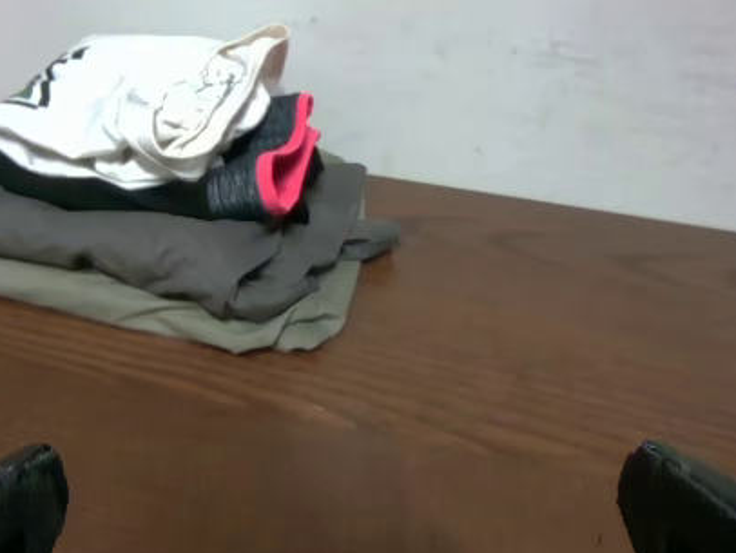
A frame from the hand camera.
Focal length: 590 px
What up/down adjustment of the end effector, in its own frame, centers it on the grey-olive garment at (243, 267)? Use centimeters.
8.2 down

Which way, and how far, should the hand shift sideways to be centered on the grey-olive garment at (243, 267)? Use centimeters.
6.1 left

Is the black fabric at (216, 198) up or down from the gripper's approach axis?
down

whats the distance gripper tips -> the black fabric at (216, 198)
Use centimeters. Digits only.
29.9

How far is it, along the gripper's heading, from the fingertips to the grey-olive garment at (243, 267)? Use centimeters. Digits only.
24.0

